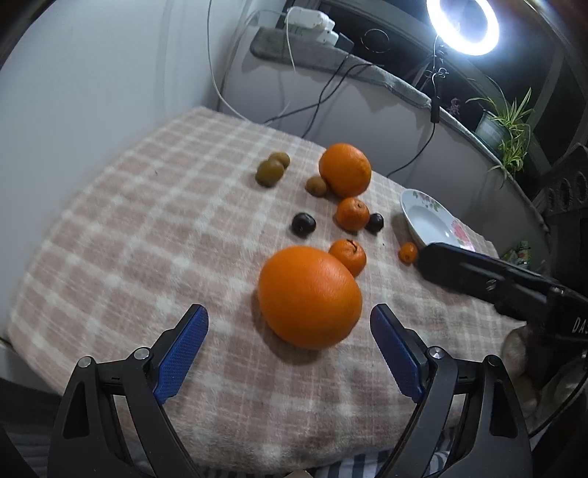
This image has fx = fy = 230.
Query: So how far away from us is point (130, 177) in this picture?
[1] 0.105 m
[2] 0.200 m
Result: [2]
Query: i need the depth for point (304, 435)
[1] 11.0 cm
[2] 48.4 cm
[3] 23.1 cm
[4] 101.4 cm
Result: [1]
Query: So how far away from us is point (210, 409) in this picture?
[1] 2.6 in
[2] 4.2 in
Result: [2]
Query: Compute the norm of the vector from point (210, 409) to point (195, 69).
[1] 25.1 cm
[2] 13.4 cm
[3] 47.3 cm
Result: [3]
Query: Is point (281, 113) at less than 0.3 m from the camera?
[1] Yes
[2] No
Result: [2]
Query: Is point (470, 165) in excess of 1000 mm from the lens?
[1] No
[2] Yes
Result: [1]
